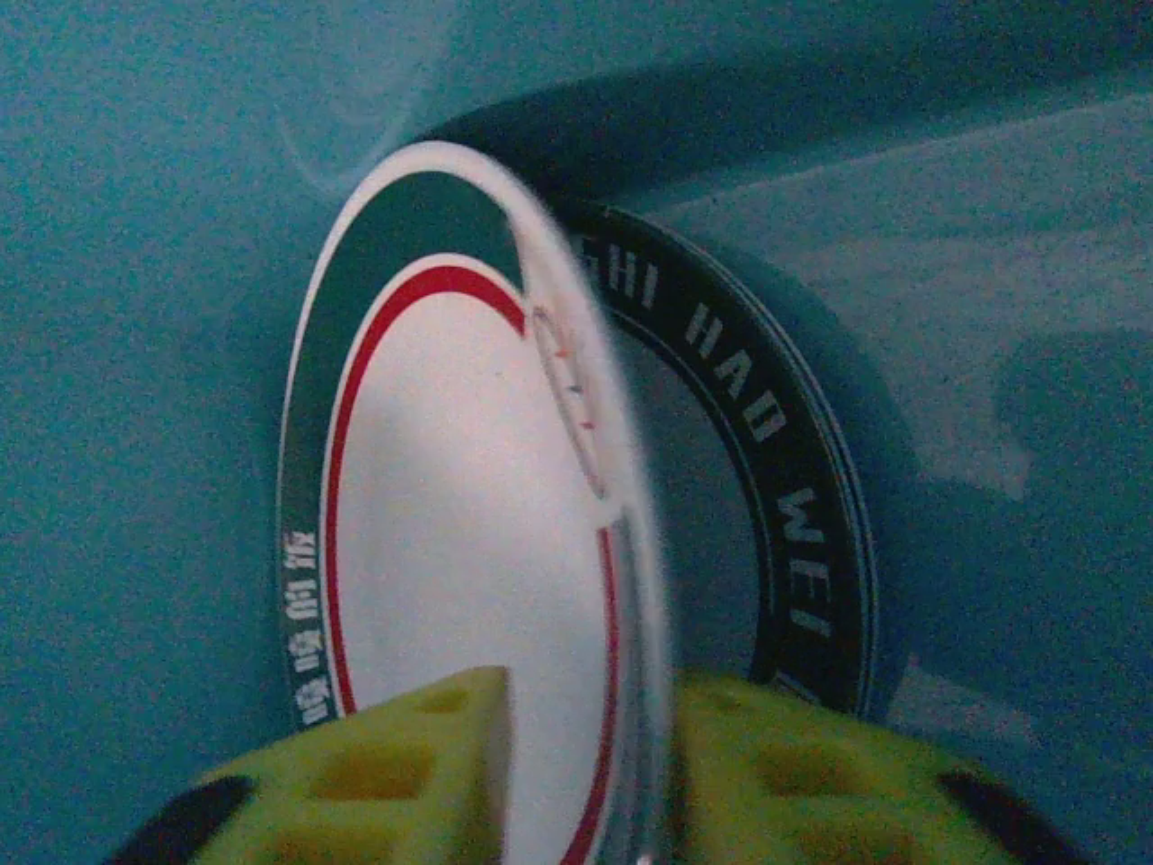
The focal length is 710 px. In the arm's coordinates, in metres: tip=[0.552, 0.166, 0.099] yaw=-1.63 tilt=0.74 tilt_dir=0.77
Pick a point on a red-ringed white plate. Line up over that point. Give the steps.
Red-ringed white plate: pixel (451, 541)
Where the gripper would land: (753, 613)
Error right in the image ≈ -0.071 m
Error up in the image ≈ 0.011 m
Image right, in the arm's axes = (cos(yaw), sin(yaw)) = (cos(-1.63), sin(-1.63)) = (-0.059, -0.998)
Image up, in the arm's axes = (-sin(yaw), cos(yaw)) = (0.998, -0.059)
Move = error right · image right + error up · image up = -0.071 · (-0.059, -0.998) + 0.011 · (0.998, -0.059) = (0.015, 0.070) m
Target = tip + move = (0.552, 0.166) + (0.015, 0.070) = (0.567, 0.236) m
Length of the move = √(0.015² + 0.070²) = 0.072 m
Lined up to begin with (within 0.02 m)? 0.072 ≥ 0.02, so no
